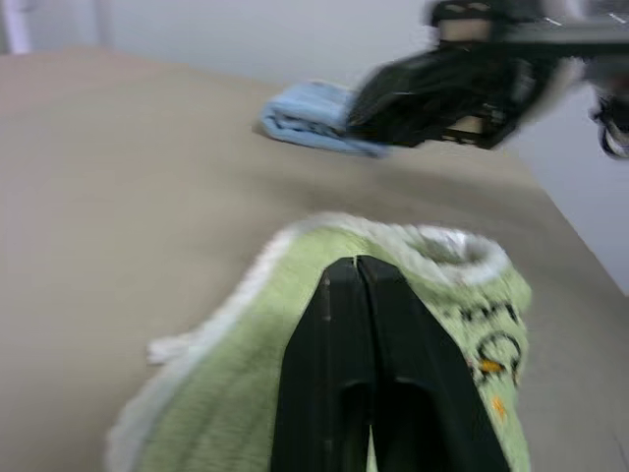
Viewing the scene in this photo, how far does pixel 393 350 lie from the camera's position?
6.2 centimetres

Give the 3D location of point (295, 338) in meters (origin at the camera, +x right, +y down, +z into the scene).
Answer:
(-0.003, 0.018, 0.069)

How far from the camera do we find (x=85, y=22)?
80.8 centimetres

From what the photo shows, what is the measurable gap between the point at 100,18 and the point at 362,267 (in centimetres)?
99.8

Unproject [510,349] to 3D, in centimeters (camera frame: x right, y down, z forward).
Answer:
(7.8, 4.5, 15.3)

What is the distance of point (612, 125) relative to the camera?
0.862 ft

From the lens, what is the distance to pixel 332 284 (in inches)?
3.01

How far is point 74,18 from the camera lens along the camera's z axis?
81.7 cm

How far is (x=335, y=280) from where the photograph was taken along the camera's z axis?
0.078m

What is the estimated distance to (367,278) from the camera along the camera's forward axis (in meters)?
0.079

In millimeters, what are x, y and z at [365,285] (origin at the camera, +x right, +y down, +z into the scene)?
(10, 10, 77)

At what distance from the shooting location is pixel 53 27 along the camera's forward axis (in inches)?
31.20

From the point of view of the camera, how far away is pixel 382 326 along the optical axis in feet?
0.216
